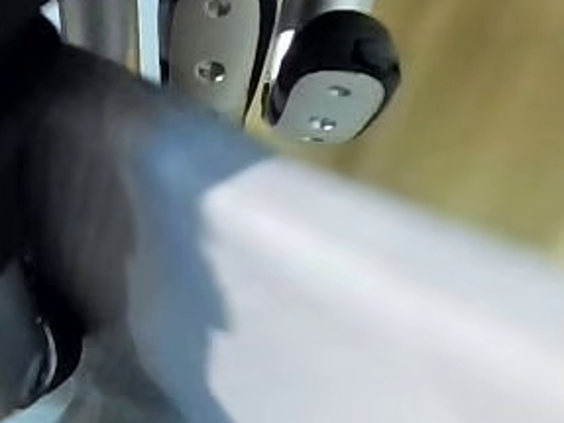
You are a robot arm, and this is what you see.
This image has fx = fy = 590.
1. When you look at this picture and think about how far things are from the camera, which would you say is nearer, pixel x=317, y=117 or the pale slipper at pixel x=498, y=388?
The pale slipper at pixel x=498, y=388, by the look of it.
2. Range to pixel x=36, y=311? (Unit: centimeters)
It's roughly 7.7 centimeters from the lens.
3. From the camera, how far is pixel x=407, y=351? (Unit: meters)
0.068 meters, roughly.
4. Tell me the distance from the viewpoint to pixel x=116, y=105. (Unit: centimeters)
Pixel x=116, y=105 sits about 6.9 centimeters away.
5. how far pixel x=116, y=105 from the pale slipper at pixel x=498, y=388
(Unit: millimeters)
Estimated: 50 millimeters.
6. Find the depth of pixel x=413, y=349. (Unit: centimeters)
6.7 centimeters, roughly.
